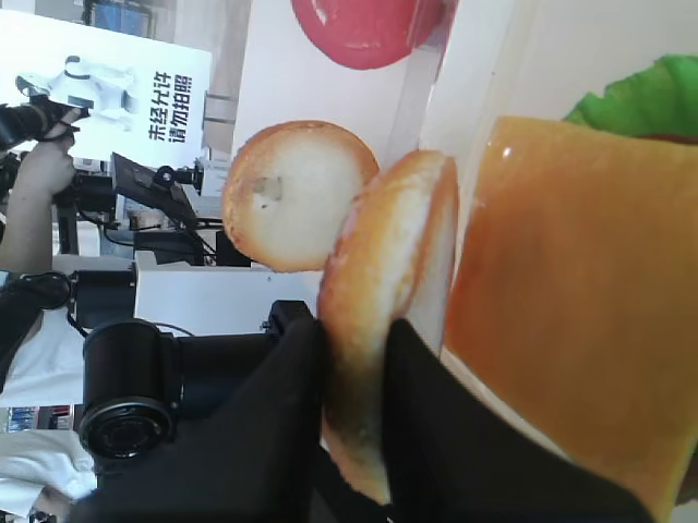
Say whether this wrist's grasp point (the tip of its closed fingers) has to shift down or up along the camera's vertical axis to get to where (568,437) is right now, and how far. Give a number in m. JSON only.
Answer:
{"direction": "down", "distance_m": 0.026}

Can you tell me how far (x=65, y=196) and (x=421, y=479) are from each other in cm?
163.6

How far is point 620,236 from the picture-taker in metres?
0.13

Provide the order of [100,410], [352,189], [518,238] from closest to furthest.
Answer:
[518,238] → [352,189] → [100,410]

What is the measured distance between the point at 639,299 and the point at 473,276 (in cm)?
6.0

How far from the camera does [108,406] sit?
1.249ft

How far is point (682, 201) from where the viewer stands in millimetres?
117

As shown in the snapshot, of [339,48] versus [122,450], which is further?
[122,450]

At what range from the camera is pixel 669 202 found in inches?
4.69

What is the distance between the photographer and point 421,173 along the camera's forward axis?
0.407 ft

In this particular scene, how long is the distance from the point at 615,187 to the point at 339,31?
0.18 m

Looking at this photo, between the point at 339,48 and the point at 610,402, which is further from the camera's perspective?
the point at 339,48

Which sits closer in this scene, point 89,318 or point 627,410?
point 627,410

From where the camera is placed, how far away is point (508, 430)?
0.07m

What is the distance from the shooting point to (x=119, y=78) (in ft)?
8.76

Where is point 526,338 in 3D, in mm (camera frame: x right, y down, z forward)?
(51, 27, 156)

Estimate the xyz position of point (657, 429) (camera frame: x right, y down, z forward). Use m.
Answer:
(0.068, 0.041, 0.120)

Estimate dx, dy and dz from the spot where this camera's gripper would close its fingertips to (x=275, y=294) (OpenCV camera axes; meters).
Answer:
(-0.148, 0.072, 0.905)

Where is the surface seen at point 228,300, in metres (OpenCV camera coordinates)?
(-0.230, 0.103, 0.990)

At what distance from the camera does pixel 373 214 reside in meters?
0.12

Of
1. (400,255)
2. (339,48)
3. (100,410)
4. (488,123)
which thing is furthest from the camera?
(100,410)

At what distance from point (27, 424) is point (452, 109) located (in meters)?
5.20

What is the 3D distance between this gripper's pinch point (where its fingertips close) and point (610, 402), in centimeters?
6.5

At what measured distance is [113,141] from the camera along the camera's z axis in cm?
283.6

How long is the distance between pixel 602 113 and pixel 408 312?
0.10 meters

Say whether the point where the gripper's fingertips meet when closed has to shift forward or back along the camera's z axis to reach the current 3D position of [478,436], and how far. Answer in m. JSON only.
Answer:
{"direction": "back", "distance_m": 0.050}
